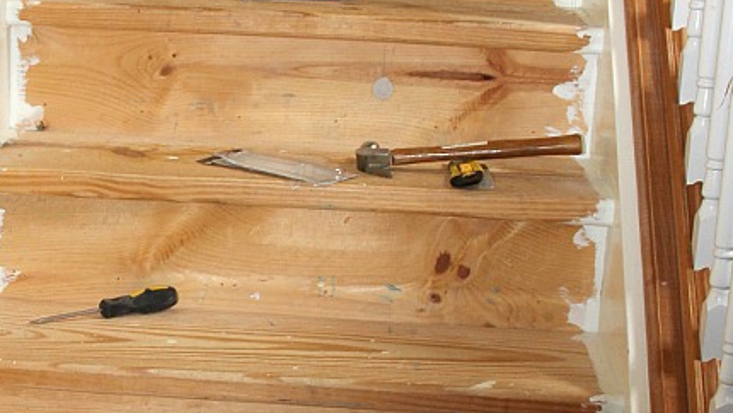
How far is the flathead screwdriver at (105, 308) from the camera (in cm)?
200.0
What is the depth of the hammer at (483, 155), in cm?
210.4
